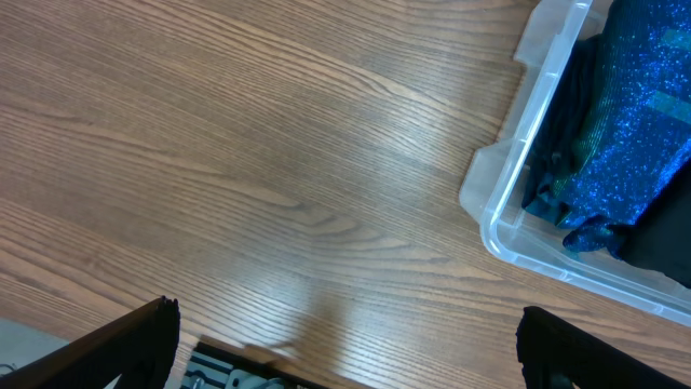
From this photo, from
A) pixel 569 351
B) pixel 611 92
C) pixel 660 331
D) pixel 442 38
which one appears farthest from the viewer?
pixel 660 331

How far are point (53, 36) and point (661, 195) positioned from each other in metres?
0.61

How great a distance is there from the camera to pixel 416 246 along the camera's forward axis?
40.6 centimetres

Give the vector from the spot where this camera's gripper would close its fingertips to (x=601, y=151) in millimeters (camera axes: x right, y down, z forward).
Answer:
(201, -68, 177)

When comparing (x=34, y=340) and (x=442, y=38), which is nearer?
(x=442, y=38)

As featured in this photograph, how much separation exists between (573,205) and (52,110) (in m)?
0.54

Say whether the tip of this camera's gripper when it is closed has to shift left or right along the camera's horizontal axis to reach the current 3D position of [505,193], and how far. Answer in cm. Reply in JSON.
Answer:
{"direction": "right", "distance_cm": 11.9}

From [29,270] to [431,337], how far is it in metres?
0.49

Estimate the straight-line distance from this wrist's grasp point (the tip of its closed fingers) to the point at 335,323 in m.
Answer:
0.35

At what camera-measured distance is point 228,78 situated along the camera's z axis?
15.11 inches

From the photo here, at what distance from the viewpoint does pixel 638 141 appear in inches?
10.56

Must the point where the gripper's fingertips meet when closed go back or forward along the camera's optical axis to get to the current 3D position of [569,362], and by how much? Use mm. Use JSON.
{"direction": "back", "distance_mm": 22}

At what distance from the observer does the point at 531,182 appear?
35.9cm

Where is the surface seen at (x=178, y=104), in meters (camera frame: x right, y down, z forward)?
(-0.188, -0.102, 0.388)

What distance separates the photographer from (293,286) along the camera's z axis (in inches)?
16.33

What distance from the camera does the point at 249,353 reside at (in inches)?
16.85

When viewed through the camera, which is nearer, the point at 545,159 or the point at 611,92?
the point at 611,92

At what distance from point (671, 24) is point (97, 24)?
0.53 meters

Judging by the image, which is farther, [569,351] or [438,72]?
[438,72]

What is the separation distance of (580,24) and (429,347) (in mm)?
359

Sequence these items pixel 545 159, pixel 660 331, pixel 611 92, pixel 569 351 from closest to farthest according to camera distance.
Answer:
pixel 569 351, pixel 611 92, pixel 545 159, pixel 660 331

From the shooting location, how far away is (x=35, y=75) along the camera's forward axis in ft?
1.27

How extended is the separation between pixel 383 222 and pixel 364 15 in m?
0.23

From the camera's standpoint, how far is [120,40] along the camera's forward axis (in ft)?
1.25

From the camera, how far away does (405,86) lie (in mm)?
383

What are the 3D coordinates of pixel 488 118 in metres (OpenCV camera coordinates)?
(0.156, -0.085, 0.386)

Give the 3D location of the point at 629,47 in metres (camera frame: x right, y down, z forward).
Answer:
(0.218, -0.115, 0.267)
